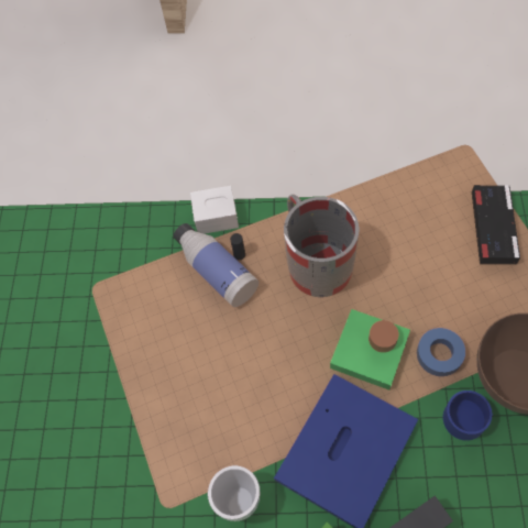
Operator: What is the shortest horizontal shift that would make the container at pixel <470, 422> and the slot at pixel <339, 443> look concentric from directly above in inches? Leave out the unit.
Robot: 6.6
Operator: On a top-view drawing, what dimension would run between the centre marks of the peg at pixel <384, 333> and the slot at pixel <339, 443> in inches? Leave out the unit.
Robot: 5.9
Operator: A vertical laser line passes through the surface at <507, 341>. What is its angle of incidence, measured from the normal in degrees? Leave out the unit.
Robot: 53
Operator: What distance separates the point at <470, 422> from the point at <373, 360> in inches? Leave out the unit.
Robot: 5.8
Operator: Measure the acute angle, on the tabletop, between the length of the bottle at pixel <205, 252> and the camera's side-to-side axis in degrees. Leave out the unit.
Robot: 47
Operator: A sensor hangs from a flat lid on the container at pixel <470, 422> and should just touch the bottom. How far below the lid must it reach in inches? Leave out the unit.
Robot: 1.3
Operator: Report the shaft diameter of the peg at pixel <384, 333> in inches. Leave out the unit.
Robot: 1.5
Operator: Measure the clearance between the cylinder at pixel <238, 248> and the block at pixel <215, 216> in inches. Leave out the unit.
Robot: 1.5
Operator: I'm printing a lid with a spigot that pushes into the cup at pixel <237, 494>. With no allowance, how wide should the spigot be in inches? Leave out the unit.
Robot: 2.1
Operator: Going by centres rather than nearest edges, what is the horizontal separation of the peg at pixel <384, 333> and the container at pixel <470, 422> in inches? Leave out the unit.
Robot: 5.7
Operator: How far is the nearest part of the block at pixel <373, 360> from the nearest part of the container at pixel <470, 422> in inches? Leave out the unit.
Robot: 3.0
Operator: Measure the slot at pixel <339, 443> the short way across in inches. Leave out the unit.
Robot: 0.6
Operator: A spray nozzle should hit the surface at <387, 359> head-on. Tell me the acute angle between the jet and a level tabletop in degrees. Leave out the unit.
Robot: 90
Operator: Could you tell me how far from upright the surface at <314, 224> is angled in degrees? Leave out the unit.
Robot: 1
